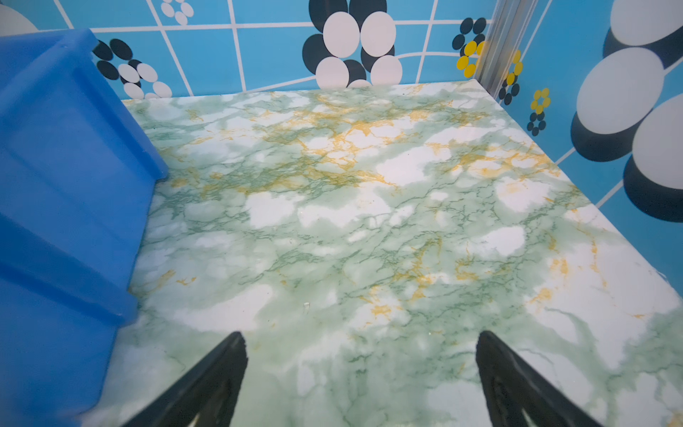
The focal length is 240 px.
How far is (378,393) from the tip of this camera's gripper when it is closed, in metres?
0.077

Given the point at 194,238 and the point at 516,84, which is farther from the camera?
the point at 516,84

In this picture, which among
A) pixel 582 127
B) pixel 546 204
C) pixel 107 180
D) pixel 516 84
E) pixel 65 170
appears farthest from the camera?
pixel 516 84

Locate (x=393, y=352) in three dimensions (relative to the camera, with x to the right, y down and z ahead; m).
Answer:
(0.031, 0.089, 0.161)

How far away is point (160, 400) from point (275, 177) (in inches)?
8.27

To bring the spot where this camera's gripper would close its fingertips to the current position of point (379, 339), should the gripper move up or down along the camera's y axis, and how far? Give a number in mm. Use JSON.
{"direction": "down", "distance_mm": 32}

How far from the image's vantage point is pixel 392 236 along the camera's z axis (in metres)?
0.218

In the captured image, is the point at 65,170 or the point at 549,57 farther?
the point at 549,57

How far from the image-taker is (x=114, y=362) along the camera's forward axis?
0.154 metres

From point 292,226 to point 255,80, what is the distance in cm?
29.9

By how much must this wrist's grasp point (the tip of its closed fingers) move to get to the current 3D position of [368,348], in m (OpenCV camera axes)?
(0.014, 0.036, 0.066)

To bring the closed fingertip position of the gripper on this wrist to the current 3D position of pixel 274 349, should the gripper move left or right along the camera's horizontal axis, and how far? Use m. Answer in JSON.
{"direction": "left", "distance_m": 0.049}

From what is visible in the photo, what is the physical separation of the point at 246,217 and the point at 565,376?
0.874 feet

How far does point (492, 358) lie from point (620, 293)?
0.690ft

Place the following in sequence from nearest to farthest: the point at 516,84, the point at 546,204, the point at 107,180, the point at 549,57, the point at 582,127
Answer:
the point at 107,180
the point at 546,204
the point at 582,127
the point at 549,57
the point at 516,84

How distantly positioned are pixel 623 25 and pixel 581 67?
0.162 ft

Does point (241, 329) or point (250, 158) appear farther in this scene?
point (250, 158)

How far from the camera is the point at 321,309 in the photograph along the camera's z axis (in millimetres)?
176

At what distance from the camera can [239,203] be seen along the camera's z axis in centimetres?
23.7

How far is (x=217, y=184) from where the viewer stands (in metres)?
0.251

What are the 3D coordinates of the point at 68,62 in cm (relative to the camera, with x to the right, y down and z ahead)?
(-17.7, -8.8, 15.2)

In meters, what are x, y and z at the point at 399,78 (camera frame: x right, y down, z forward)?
(0.096, -0.224, 0.436)

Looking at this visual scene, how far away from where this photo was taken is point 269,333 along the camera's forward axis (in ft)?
0.542

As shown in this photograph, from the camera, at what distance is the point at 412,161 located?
0.932ft

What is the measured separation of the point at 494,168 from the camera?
28.2 cm

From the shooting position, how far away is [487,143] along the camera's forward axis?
309 mm

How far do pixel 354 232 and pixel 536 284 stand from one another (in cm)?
15.4
